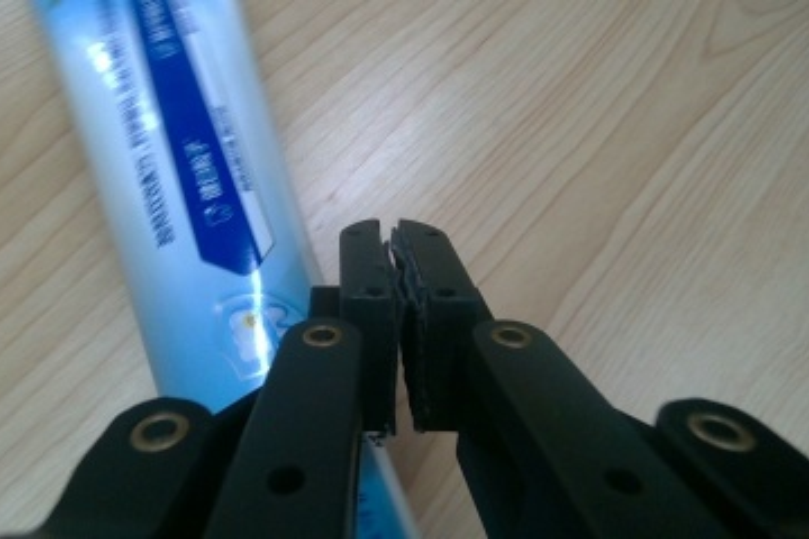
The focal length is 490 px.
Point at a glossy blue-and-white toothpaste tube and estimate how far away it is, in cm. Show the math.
Pixel: (180, 189)
Edge pixels: (105, 212), (281, 156)
Span in pixels = sqrt((281 - 105)**2 + (212 - 156)**2) = 185 px
True span ~ 4.0 cm
Depth = focal length * true span / span in pixels = 490 * 4.0 / 185 = 10.6 cm
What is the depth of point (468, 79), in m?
0.148
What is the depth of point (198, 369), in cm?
8.8
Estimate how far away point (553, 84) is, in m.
0.151
